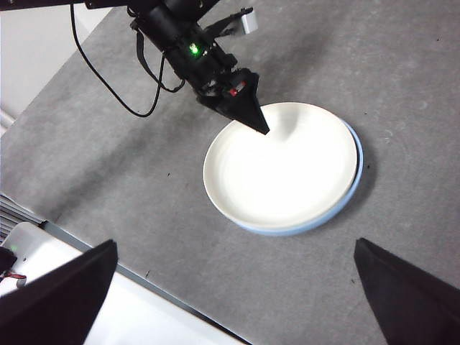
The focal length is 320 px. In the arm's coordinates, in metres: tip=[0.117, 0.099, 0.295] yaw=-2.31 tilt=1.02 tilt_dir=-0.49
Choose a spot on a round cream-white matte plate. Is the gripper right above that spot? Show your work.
Round cream-white matte plate: pixel (277, 180)
Going straight down, the gripper lands at: (333, 343)
Gap right in the picture ~ -0.040 m
Gap up in the picture ~ 0.195 m
Picture right, in the arm's axes = (cos(yaw), sin(yaw)) = (cos(-2.31), sin(-2.31)) = (-0.674, -0.739)
Picture up, in the arm's axes = (-sin(yaw), cos(yaw)) = (0.739, -0.674)
Move = gap right * picture right + gap up * picture up = -0.040 * (-0.674, -0.739) + 0.195 * (0.739, -0.674) = (0.171, -0.102) m
Goal = tip + move = (0.117, 0.099) + (0.171, -0.102) = (0.288, -0.003) m
Distance to move = sqrt(0.171**2 + (-0.102)**2) = 0.199 m
Lined up (within 0.02 m)? 0.199 >= 0.02, so no
